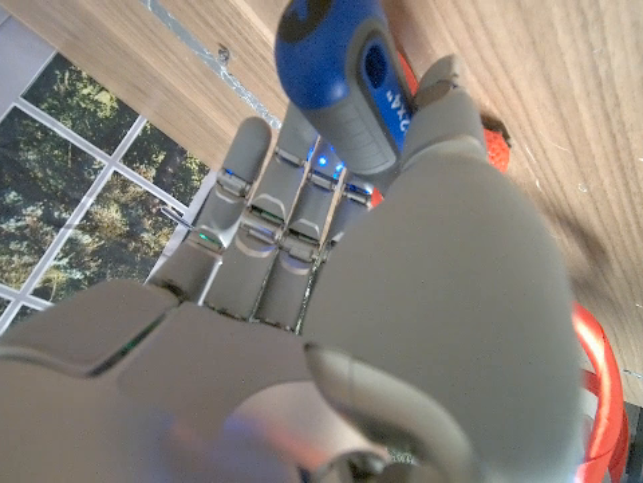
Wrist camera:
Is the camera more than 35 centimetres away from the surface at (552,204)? no
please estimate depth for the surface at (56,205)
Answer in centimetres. around 39.2 centimetres
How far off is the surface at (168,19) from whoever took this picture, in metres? around 0.241 metres
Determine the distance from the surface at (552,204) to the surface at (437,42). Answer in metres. around 0.144 metres
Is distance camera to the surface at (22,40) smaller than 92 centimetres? yes
